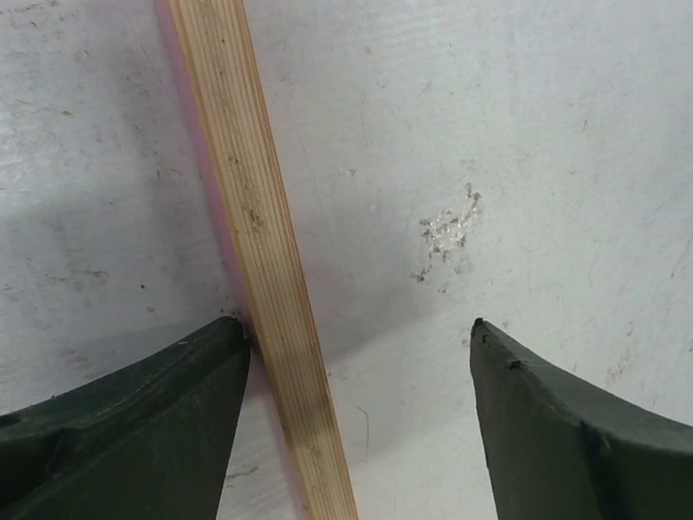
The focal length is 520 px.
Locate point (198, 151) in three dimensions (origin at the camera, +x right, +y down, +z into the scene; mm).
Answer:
(-39, -28, 137)

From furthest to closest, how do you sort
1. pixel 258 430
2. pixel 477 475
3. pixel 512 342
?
1. pixel 477 475
2. pixel 258 430
3. pixel 512 342

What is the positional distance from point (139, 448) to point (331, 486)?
10.8 centimetres

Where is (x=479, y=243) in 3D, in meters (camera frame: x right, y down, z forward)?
(0.049, -0.006, 0.184)

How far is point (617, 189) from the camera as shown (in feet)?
0.684

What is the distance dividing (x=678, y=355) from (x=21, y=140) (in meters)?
0.293

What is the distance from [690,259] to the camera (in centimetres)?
24.2

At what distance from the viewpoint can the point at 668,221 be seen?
8.98 inches

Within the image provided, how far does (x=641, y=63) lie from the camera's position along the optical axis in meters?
0.198

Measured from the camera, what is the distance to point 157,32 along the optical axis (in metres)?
0.127

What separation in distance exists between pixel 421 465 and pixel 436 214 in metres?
0.099

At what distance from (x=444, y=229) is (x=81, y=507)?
0.135 metres

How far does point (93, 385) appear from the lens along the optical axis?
0.095 m

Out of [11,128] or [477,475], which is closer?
[11,128]

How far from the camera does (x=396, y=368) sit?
182mm

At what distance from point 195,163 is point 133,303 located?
0.041 meters

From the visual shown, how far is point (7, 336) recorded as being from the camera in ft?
0.421

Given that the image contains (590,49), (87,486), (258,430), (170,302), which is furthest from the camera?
(590,49)

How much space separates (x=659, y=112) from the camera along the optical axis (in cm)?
20.9

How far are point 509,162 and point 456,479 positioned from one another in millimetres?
129

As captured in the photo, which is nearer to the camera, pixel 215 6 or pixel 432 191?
pixel 215 6

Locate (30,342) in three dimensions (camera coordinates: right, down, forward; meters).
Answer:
(-0.079, 0.021, 0.131)
